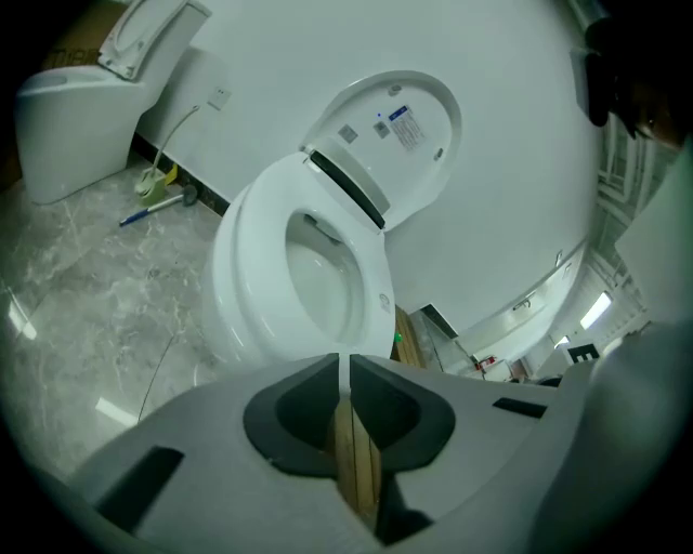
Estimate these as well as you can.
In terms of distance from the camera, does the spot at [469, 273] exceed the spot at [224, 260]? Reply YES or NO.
YES

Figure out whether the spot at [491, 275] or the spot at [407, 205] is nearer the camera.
The spot at [407, 205]

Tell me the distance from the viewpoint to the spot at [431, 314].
Approximately 48.2 inches

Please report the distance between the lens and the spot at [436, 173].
Approximately 19.0 inches

